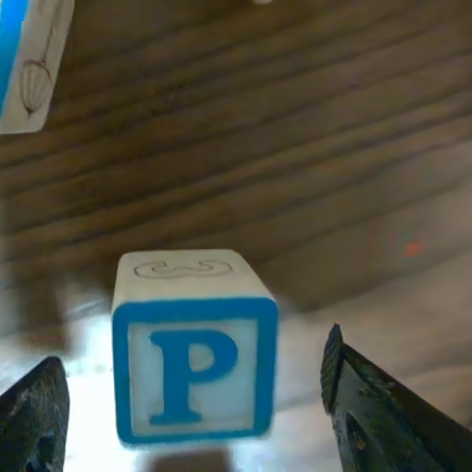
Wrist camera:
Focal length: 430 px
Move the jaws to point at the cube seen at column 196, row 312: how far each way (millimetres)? 2 to the right, 29 up
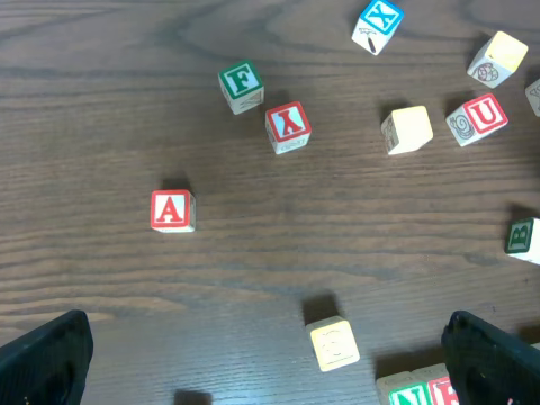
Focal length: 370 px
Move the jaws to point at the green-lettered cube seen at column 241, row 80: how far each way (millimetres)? 20 to the left, 29 up
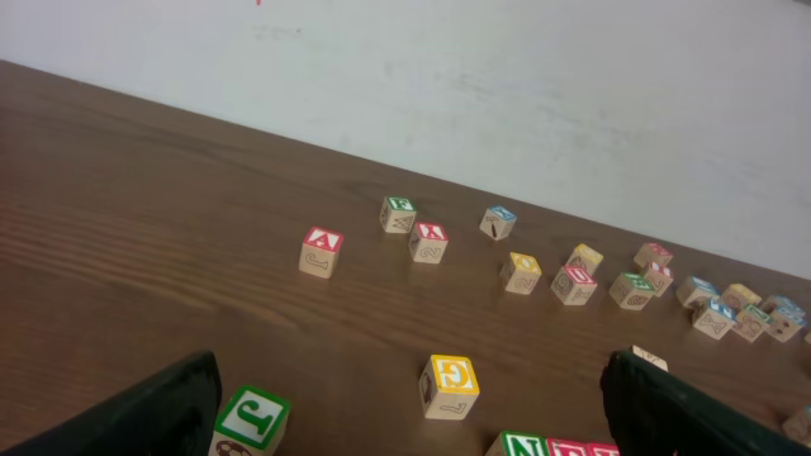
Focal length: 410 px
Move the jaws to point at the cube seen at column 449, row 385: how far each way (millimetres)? 28 to the right, 141 down
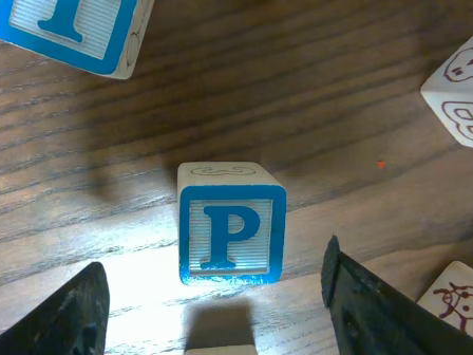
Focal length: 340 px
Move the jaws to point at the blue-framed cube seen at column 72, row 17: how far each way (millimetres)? 32 to the left, 69 up
